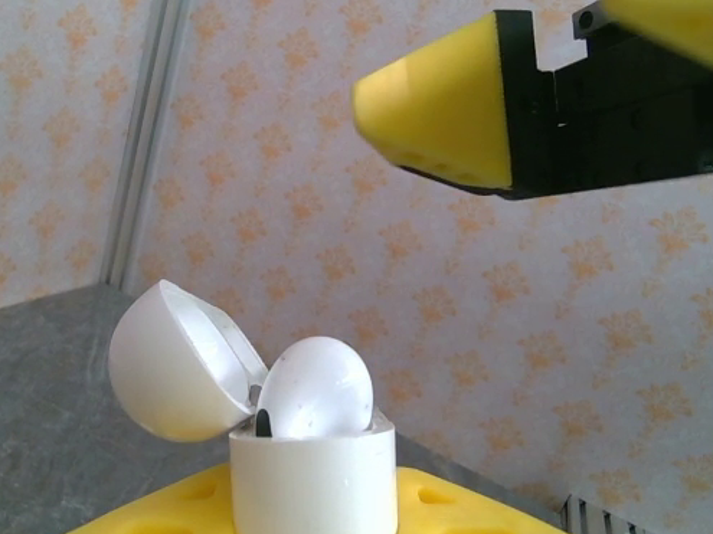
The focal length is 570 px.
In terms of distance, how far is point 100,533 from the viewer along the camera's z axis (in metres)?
0.064

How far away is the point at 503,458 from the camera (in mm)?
735

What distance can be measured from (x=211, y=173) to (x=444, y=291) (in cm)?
37.0

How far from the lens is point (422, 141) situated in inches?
7.07

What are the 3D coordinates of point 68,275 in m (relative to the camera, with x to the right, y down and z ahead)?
(-0.424, 0.012, 0.801)

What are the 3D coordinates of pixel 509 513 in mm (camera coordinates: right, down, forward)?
(20, 32, 73)

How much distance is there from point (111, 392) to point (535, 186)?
534mm

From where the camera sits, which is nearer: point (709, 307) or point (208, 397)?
point (208, 397)

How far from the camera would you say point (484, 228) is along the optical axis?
701 mm

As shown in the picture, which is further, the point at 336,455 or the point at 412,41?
the point at 412,41

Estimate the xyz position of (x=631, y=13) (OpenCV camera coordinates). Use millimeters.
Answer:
(40, -37, 88)

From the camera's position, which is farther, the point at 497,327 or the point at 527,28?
the point at 497,327

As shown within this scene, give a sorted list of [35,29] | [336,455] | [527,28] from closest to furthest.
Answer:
[336,455], [527,28], [35,29]

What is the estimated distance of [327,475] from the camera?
61 mm

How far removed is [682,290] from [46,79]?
76.5 centimetres

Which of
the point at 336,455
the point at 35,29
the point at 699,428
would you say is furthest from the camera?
the point at 699,428

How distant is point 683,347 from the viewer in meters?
0.653

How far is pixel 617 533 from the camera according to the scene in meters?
0.667

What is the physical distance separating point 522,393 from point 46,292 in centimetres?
66.1

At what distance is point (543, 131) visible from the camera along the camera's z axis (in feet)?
0.661

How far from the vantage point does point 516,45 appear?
7.68 inches

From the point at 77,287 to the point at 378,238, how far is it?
46.1cm

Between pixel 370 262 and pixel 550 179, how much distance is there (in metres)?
0.552
